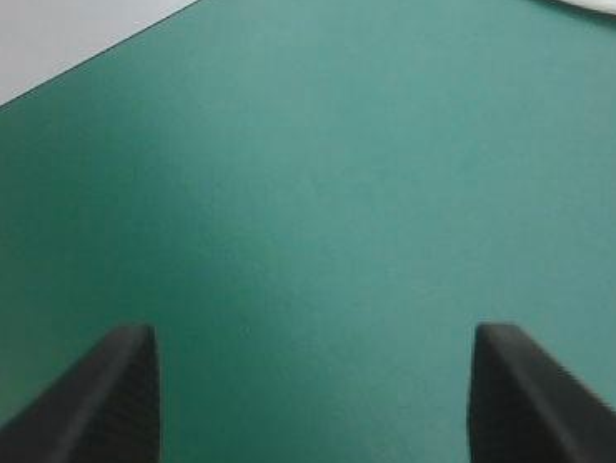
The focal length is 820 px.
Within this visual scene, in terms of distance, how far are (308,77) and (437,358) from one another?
0.812 feet

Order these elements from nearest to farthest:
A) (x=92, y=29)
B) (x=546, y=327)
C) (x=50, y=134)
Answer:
(x=546, y=327), (x=50, y=134), (x=92, y=29)

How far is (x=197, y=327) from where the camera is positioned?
55.5 cm

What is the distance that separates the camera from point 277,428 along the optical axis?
51.0 centimetres

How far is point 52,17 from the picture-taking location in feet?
6.649

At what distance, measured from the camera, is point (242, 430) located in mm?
515

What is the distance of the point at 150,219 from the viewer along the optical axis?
605 mm

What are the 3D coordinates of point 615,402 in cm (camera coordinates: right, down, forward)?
(17.1, 9.5, 47.1)

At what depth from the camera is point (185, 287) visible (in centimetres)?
57.2

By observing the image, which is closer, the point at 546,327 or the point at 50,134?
the point at 546,327

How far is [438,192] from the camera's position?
1.833 ft

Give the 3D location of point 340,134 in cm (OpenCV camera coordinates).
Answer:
(2.4, -7.2, 60.1)

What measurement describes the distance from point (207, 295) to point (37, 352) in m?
0.123

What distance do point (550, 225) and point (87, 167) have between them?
13.79 inches

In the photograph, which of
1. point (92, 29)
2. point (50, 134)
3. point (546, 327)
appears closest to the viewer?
point (546, 327)

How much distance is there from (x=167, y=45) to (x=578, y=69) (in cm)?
33.2

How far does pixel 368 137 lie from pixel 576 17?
17.9 centimetres

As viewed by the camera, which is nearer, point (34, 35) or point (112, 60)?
point (112, 60)

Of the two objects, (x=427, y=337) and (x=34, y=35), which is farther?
(x=34, y=35)

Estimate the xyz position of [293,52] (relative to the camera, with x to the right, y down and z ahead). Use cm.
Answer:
(-1.1, -14.4, 64.9)

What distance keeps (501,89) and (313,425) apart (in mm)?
270

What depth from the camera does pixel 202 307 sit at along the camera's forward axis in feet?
1.843

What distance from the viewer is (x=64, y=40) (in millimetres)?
1974
